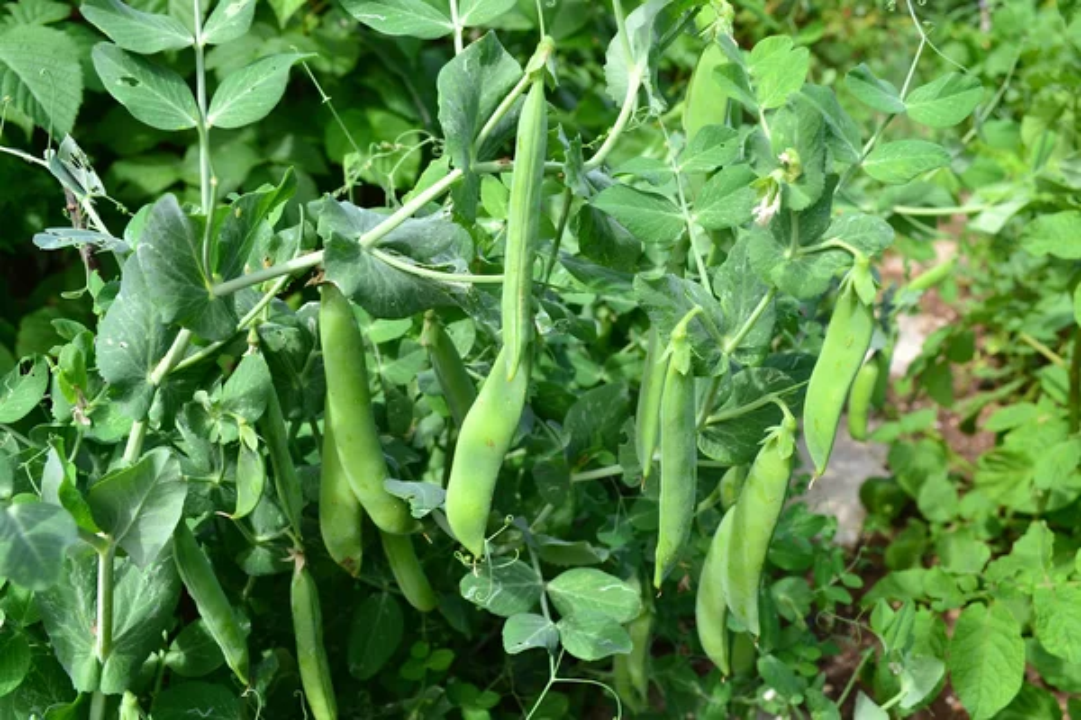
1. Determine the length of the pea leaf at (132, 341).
Around 0.045m, longest side.
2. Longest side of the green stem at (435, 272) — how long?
Maybe 0.037m.
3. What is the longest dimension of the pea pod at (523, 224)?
Around 0.083m, longest side.
